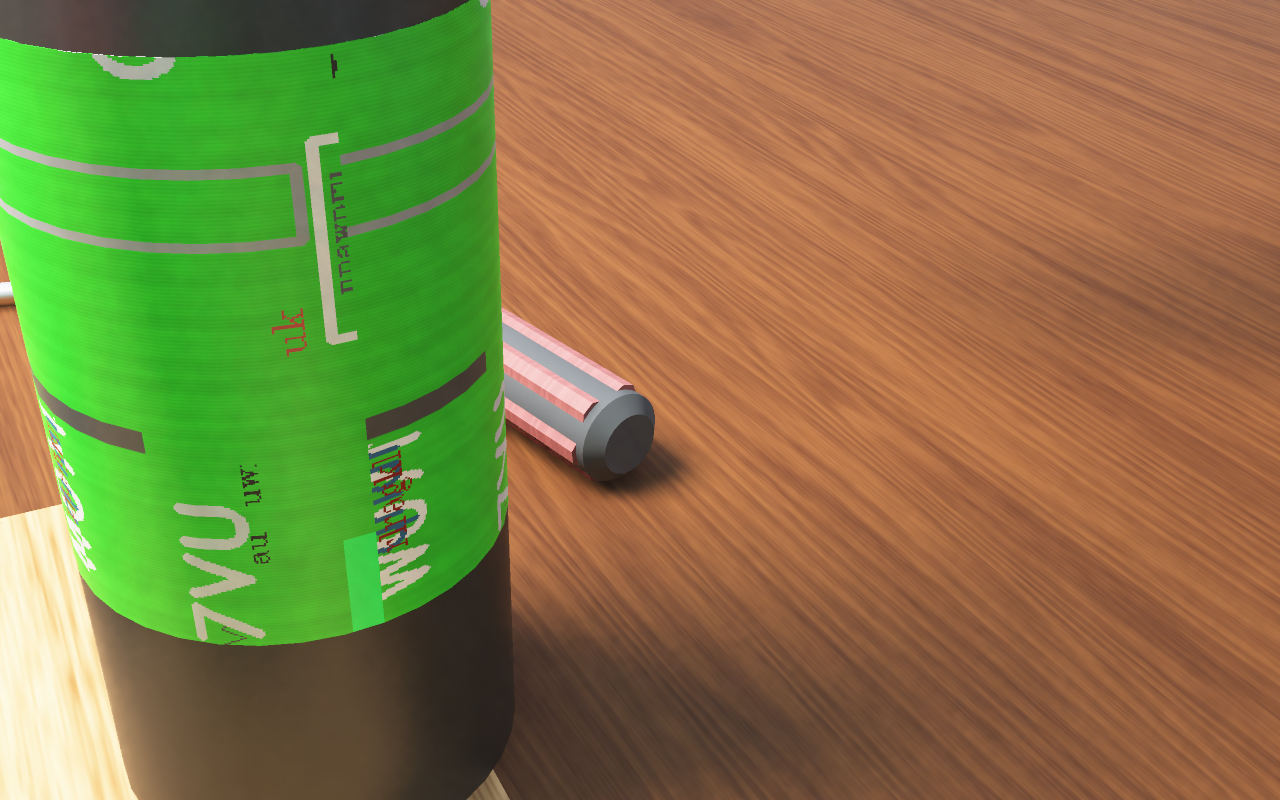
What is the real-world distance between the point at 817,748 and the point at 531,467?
9.0cm

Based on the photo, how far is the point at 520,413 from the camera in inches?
11.16

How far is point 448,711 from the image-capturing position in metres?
0.199

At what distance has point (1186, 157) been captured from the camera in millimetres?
435

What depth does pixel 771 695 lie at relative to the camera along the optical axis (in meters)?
0.232

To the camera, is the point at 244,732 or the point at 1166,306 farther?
the point at 1166,306

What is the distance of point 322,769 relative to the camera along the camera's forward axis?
7.54 inches

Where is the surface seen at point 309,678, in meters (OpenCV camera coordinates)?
(-0.042, 0.035, 0.183)

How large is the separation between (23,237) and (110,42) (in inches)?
1.19

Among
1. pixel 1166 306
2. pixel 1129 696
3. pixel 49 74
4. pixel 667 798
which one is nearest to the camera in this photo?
pixel 49 74

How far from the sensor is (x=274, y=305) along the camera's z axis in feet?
0.510

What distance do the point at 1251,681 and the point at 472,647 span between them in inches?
5.12

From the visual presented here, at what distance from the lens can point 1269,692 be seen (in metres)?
0.234

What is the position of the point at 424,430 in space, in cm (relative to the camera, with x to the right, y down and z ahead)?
(-2.6, 0.4, 17.4)

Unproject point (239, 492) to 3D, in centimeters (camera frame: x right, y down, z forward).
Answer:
(-4.7, 1.1, 16.7)

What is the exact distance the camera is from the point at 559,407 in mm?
276

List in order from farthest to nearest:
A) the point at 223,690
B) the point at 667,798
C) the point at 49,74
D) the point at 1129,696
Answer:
the point at 1129,696
the point at 667,798
the point at 223,690
the point at 49,74

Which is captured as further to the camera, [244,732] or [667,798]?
[667,798]

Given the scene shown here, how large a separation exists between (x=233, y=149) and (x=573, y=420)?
134 millimetres

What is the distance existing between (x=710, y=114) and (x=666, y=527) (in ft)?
0.729

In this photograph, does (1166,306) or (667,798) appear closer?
(667,798)

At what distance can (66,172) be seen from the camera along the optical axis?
0.149 m

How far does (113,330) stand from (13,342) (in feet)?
0.615
